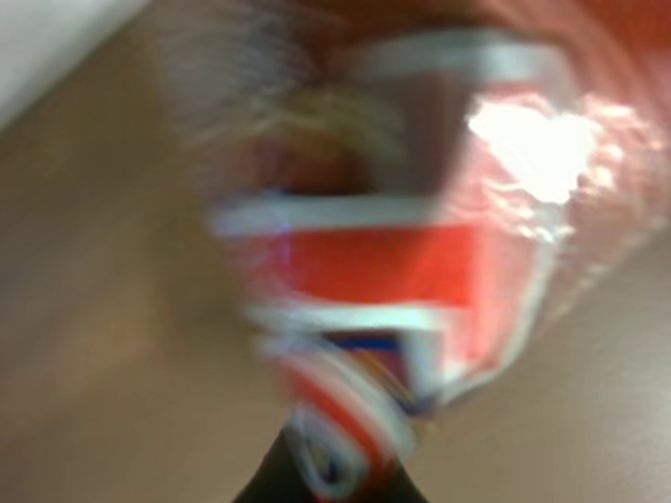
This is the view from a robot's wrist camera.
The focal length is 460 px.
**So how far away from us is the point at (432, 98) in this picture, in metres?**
0.203 metres.

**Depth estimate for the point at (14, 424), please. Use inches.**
10.2 inches.

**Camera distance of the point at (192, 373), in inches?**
9.4 inches.

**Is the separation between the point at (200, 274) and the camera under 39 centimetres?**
Yes.

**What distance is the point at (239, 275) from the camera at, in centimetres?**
23.1 centimetres.

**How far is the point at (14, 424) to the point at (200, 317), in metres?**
0.135 metres.

